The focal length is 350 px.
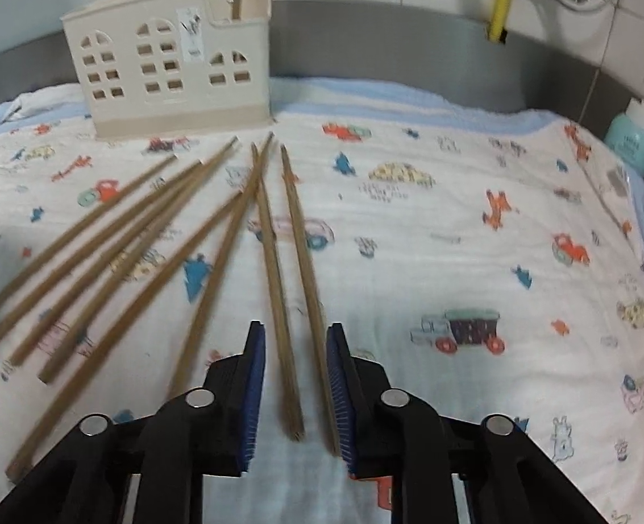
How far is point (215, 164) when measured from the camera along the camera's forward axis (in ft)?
0.869

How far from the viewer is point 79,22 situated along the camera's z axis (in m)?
0.196

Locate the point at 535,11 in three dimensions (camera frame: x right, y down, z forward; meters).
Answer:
(0.288, -0.315, 0.302)

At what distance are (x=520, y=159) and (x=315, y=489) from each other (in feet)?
1.146

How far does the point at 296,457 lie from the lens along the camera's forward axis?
140 millimetres

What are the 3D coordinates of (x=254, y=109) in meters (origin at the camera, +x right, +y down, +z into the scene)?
(-0.062, -0.144, 0.304)

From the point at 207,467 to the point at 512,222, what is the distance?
0.267m

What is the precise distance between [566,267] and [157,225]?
303 mm

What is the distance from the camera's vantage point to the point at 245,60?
0.864 feet

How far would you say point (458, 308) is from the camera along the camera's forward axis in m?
0.196

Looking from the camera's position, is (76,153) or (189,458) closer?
(189,458)

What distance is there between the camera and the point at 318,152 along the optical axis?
0.956 feet

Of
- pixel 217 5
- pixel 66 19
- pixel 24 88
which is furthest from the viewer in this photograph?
pixel 24 88

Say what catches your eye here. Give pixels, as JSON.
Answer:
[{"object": "teal bottle", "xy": [635, 137]}]

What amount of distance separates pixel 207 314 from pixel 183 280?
0.029 metres

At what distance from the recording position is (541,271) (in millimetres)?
218

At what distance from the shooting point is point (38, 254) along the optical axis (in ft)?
0.652

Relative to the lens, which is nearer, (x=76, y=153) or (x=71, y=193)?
(x=71, y=193)
